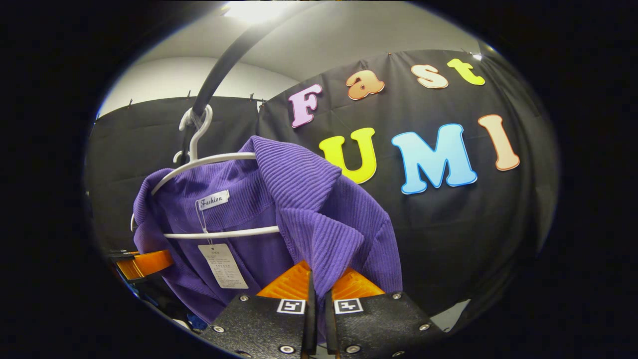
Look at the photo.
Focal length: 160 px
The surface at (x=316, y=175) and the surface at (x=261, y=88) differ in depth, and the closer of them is the surface at (x=316, y=175).
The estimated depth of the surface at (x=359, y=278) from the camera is 9.0 centimetres.
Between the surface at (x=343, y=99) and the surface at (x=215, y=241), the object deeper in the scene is the surface at (x=343, y=99).
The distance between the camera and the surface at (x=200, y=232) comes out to 14.8 centimetres.
